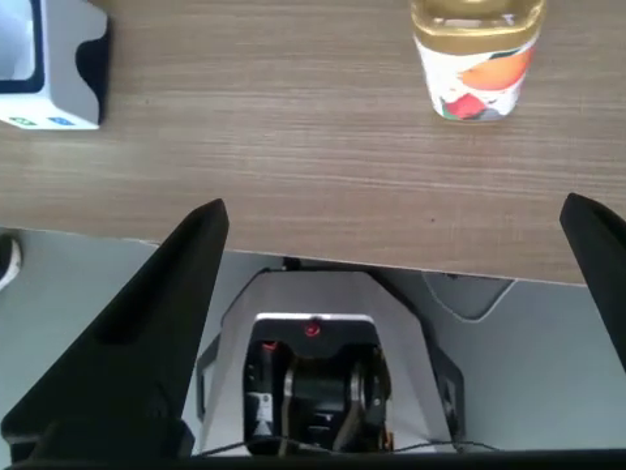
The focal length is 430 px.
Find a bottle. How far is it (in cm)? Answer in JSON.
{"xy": [476, 34], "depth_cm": 18.1}
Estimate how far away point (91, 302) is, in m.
1.30
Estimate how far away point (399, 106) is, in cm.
33.7
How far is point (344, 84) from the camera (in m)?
0.35
